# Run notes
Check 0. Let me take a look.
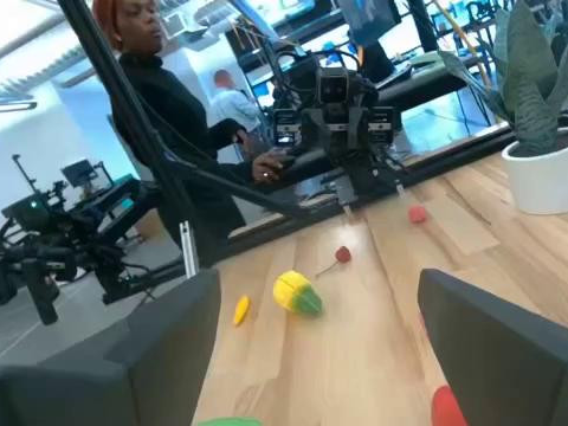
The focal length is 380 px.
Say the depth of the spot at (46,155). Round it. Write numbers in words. four hundred twenty-three centimetres
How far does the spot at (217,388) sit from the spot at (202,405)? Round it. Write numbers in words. two centimetres
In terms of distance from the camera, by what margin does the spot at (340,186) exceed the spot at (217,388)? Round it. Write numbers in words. thirty-nine centimetres
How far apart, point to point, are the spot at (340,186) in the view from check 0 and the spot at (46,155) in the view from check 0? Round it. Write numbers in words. four hundred forty-one centimetres
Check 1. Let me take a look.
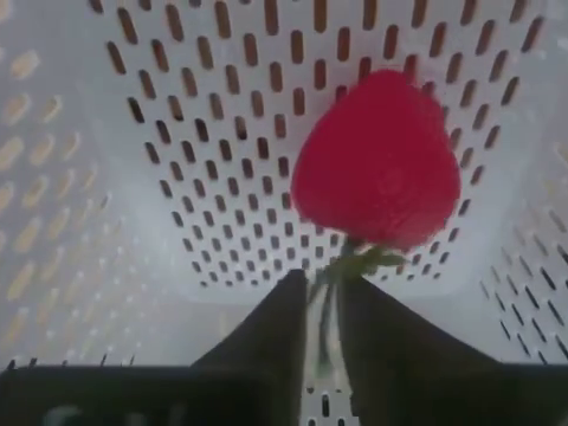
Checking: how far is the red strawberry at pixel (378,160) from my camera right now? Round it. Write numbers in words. eleven centimetres
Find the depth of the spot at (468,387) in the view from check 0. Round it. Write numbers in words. eight centimetres
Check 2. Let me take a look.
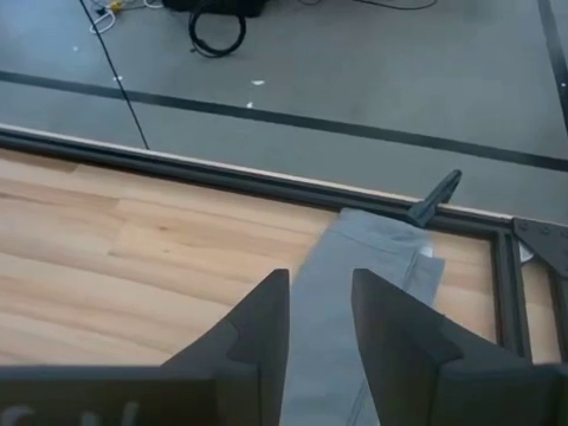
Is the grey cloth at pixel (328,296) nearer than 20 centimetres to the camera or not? no
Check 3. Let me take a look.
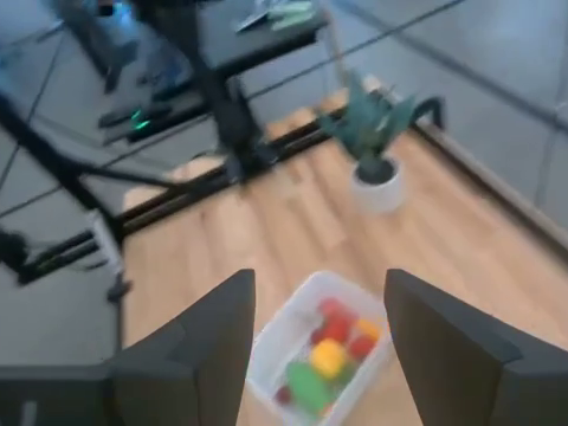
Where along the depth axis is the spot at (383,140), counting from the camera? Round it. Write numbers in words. sixty-three centimetres
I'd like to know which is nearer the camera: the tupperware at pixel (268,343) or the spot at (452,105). the tupperware at pixel (268,343)
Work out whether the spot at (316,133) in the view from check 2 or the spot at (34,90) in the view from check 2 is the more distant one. the spot at (34,90) in the view from check 2
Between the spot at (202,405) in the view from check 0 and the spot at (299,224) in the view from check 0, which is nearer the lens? the spot at (202,405) in the view from check 0
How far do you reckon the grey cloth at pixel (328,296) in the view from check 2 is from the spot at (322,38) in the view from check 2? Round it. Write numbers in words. two hundred eight centimetres
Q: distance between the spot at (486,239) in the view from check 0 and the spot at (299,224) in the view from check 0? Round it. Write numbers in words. forty centimetres
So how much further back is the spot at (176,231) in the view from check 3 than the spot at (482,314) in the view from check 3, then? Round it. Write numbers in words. eighty-three centimetres
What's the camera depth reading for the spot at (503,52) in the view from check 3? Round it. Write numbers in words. two hundred forty-seven centimetres
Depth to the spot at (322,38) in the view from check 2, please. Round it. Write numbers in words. two hundred sixteen centimetres
